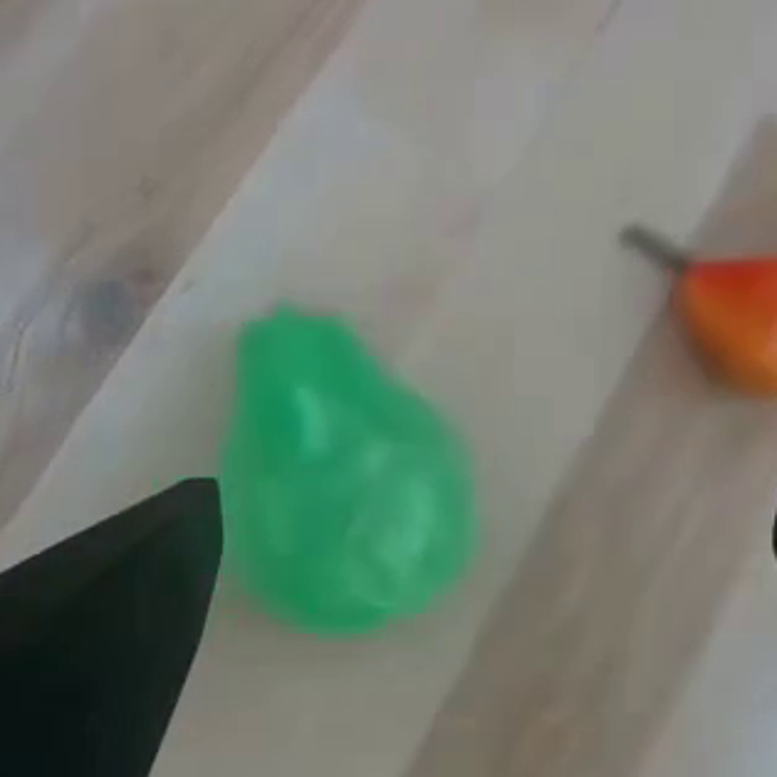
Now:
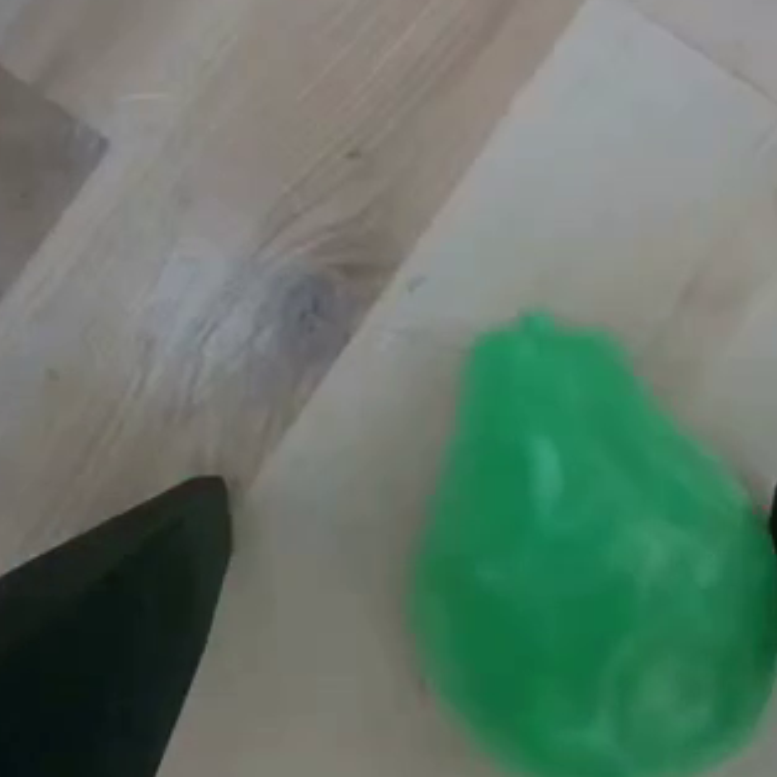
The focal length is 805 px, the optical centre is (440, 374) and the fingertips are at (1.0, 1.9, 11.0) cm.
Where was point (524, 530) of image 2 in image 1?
[294, 454]
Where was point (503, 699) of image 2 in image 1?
[282, 574]
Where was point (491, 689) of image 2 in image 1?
[272, 568]
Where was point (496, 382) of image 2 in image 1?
[261, 352]
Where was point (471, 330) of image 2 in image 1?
[234, 318]
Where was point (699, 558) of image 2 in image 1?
[413, 462]
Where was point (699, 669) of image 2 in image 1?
[414, 532]
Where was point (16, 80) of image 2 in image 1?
out of view
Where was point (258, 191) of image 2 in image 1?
[63, 214]
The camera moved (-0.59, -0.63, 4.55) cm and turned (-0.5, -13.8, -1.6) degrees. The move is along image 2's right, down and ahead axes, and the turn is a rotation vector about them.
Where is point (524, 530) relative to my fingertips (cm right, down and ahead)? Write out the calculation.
In image 1: (294, 454)
Lens distortion: small
Corrected for the turn = (294, 454) rotated by (0.5, 13.8, 1.6) degrees = (487, 444)
Disparity in y = 444 - 530 = -86 px
Pixels from centre = 444 - 374 = 70 px
Depth = (focal length * move down - pixels from centre * move ahead) / disparity = (805 * (-0.63) - 70 * 4.55) / (-86) = (-507.15 - 318.5) / (-86) = -825.65 / (-86) = 9.6 cm
Right of the camera = (x - centre x) * depth / focal length = (524 - 440) * 9.6 / 805 = 1.0 cm
Down from the camera = (y - centre y) * depth / focal length = (530 - 374) * 9.6 / 805 = 1.9 cm
From the fingertips = (right, down, depth) - fingertips = (1.0, 1.9, 9.6) - (1.0, 1.9, 11.0) = (0.0, 0.0, -1.4) cm
Between the fingers? yes
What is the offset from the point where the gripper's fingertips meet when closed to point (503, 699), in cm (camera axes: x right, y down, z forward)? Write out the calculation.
In image 1: (282, 574)
Lens distortion: small
Corrected for the turn = (282, 574) rotated by (0.5, 13.8, 1.6) degrees = (473, 561)
Disparity in y = 561 - 699 = -138 px
Pixels from centre = 561 - 374 = 187 px
Depth = (focal length * move down - pixels from centre * move ahead) / disparity = (805 * (-0.63) - 187 * 4.55) / (-138) = (-507.15 - 850.85) / (-138) = -1358 / (-138) = 9.8 cm
Right of the camera = (x - centre x) * depth / focal length = (503 - 440) * 9.8 / 805 = 0.8 cm
Down from the camera = (y - centre y) * depth / focal length = (699 - 374) * 9.8 / 805 = 4.0 cm
From the fingertips = (right, down, depth) - fingertips = (0.8, 4.0, 9.8) - (1.0, 1.9, 11.0) = (-0.2, 2.1, -1.2) cm
Between the fingers? maybe
